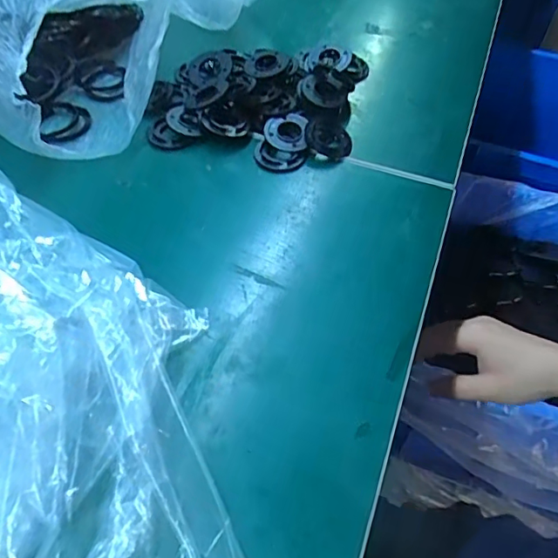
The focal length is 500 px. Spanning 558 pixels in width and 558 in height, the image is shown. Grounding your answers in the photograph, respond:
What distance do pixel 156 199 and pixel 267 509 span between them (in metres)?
0.246

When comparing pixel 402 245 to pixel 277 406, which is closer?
pixel 277 406

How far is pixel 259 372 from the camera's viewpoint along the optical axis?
12.43 inches

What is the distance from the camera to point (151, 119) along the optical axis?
0.449m

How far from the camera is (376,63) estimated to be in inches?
20.55

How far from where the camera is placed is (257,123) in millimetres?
445

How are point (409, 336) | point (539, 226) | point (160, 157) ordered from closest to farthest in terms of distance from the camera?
point (409, 336) < point (160, 157) < point (539, 226)

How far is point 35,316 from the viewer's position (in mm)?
279

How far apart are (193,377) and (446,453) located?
1.819 feet

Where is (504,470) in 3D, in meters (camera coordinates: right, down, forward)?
(0.323, 0.272, 0.719)

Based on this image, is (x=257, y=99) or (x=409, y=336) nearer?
(x=409, y=336)

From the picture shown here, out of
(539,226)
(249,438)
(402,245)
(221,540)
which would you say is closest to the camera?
(221,540)

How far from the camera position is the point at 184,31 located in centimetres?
55.8

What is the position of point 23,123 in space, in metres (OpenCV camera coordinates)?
(-0.197, -0.121, 0.387)

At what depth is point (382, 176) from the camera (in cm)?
42.5

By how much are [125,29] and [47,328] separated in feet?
1.187

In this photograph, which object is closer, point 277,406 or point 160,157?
point 277,406

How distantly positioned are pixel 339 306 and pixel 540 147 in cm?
105.0

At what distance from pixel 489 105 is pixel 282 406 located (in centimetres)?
103.7

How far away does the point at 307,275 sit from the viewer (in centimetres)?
35.9

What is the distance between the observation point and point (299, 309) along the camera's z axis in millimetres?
342

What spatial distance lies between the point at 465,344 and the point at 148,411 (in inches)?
11.51

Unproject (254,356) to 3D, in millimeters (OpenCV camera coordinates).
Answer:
(-15, 49, 322)
